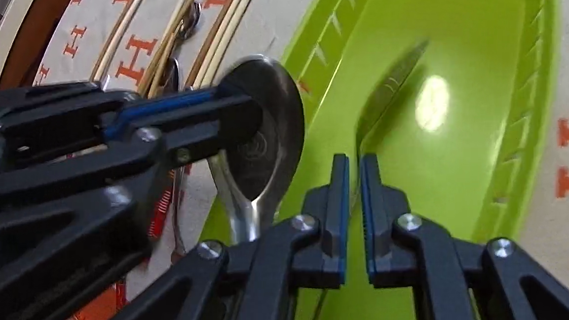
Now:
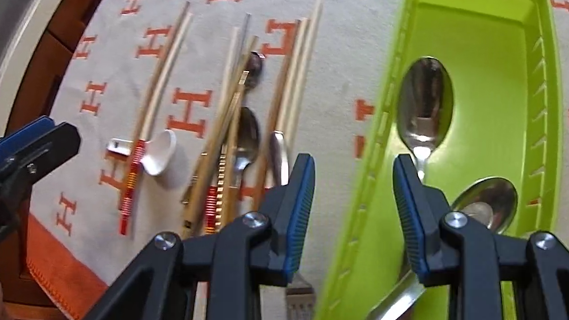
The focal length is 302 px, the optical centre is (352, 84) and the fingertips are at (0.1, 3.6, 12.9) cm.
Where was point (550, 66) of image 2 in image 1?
[546, 50]
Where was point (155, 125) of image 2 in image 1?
[108, 69]
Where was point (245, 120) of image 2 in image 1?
[169, 72]
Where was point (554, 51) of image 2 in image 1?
[554, 29]
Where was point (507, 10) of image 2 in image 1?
out of view
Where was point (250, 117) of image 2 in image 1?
[174, 69]
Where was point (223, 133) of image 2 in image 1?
[148, 84]
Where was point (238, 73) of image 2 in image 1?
[176, 23]
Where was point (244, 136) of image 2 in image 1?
[164, 88]
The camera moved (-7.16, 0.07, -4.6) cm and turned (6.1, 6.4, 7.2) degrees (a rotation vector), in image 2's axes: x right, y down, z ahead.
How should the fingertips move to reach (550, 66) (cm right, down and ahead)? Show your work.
Match in image 1: (546, 50)
Lens distortion: too large to triangulate
Depth by eye ≈ 17.8 cm
Right of the camera ≈ 13.9 cm
Down from the camera ≈ -1.2 cm
Offset = (right, down, depth) - fingertips = (13.9, -1.2, 17.8) - (0.1, 3.6, 12.9) = (13.8, -4.8, 4.9) cm
Between the fingers? no
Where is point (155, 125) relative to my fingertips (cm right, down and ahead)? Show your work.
Match in image 1: (108, 69)
Lens distortion: too large to triangulate
Depth by eye ≈ 24.0 cm
Right of the camera ≈ -18.7 cm
Down from the camera ≈ 3.9 cm
Offset = (right, down, depth) - fingertips = (-18.7, 3.9, 24.0) - (0.1, 3.6, 12.9) = (-18.8, 0.3, 11.1) cm
Between the fingers? no
